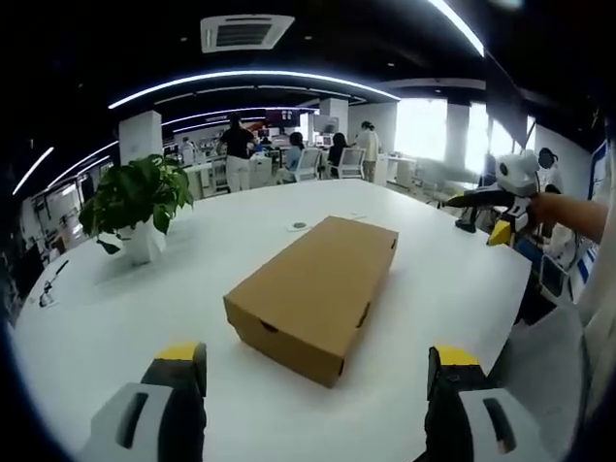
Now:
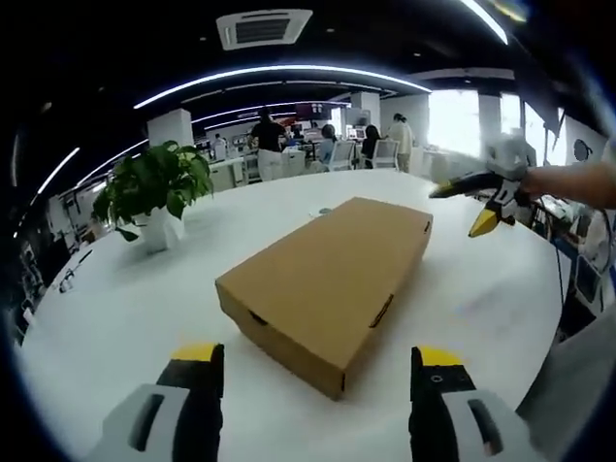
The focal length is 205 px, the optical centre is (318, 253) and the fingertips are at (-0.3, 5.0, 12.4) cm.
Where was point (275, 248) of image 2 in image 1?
[271, 267]
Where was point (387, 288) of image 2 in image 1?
[364, 297]
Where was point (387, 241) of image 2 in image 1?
[361, 260]
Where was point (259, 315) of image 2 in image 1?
[271, 324]
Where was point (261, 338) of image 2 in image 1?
[265, 342]
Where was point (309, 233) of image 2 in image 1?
[298, 253]
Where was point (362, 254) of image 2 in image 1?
[343, 273]
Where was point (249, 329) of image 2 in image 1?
[251, 336]
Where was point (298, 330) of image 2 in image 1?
[303, 333]
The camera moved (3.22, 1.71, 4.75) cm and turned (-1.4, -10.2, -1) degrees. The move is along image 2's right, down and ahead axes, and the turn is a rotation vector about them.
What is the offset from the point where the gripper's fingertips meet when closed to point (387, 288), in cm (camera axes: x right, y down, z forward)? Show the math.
In image 1: (364, 297)
Lens distortion: small
With the camera's turn undone = (364, 297) rotated by (1.4, 10.2, 1) degrees = (403, 295)
Shift in x = 403 − 387 = 16 px
Pixels from centre = 403 − 318 = 85 px
Depth = (focal length × move right − pixels from centre × move ahead) / shift = (205 × 3.22 − 85 × 4.75) / 16 = (660.1 − 403.75) / 16 = 256.35 / 16 = 16.0 cm
Right of the camera ≈ 5.7 cm
Down from the camera ≈ 2.9 cm
Offset = (right, down, depth) − fingertips = (5.7, 2.9, 16.0) − (-0.3, 5.0, 12.4) = (6.0, -2.1, 3.6) cm
If I closed now, would that point be between the fingertips? no
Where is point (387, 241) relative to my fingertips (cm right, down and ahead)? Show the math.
In image 1: (361, 260)
Lens distortion: too large to triangulate
Estimated depth ≈ 23.6 cm
Right of the camera ≈ 8.3 cm
Down from the camera ≈ -1.5 cm
Offset = (right, down, depth) − fingertips = (8.3, -1.5, 23.6) − (-0.3, 5.0, 12.4) = (8.6, -6.5, 11.2) cm
If I closed now, would that point be between the fingertips? no
